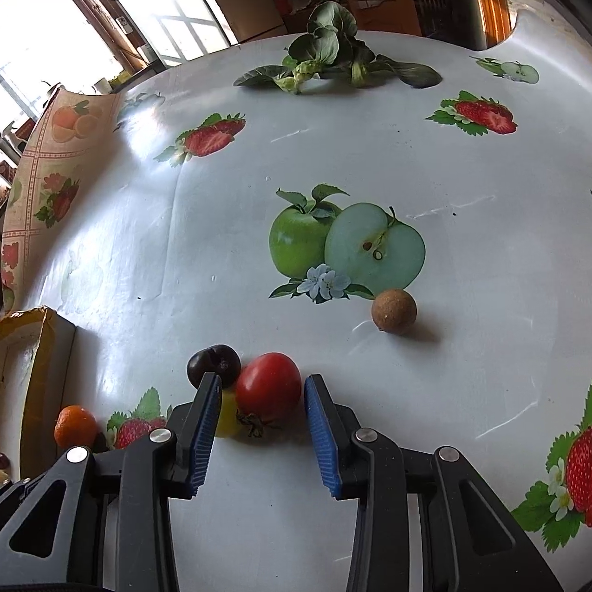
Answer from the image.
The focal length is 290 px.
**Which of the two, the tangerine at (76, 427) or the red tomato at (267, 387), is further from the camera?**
the tangerine

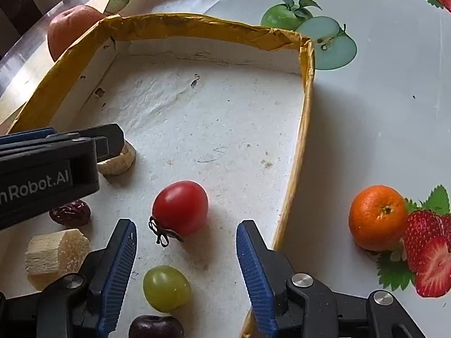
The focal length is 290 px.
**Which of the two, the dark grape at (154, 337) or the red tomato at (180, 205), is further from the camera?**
the red tomato

